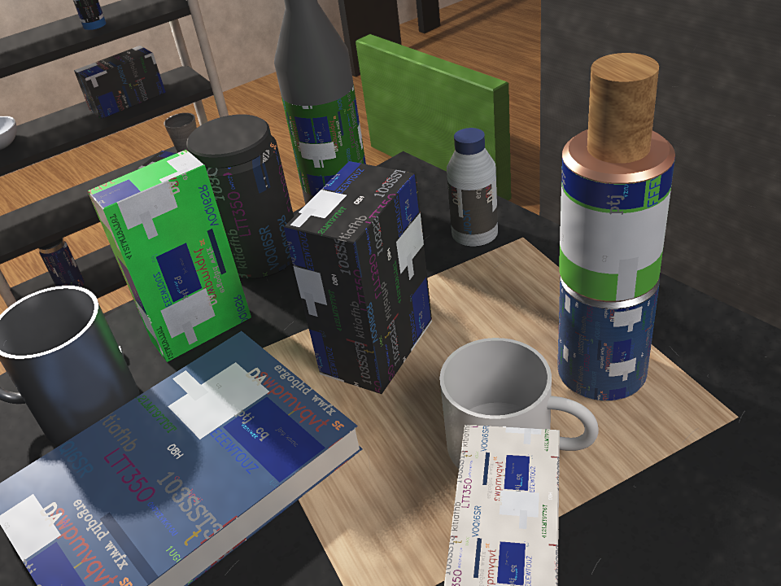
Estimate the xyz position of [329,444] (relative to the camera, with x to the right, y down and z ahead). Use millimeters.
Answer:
(-48, 118, 615)

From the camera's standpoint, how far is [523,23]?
3.351 meters

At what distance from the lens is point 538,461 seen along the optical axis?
0.524 metres

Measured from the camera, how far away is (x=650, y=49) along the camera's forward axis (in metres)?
0.980

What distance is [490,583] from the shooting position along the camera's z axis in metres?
0.463

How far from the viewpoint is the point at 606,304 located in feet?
1.921

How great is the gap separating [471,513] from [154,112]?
1495 millimetres

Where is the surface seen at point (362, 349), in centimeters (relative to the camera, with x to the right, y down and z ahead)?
(-2.3, 4.7, 66.1)

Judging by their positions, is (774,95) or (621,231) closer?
(621,231)

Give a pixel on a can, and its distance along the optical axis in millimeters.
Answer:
(604, 343), 608 millimeters

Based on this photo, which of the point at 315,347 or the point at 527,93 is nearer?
the point at 315,347

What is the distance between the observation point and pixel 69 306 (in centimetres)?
69.2

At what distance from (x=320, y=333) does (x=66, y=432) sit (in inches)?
9.09

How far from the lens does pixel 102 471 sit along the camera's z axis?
0.621m

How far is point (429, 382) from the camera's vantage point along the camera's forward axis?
0.693 meters

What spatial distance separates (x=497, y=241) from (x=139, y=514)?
447 mm

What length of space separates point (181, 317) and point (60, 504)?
201mm

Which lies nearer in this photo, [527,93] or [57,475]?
[57,475]

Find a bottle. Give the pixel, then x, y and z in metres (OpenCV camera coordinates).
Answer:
(472, 190), at (0.081, -0.103, 0.791)
